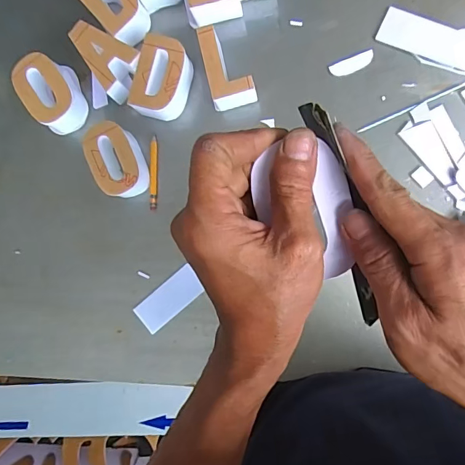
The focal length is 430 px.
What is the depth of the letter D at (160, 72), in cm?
49.7
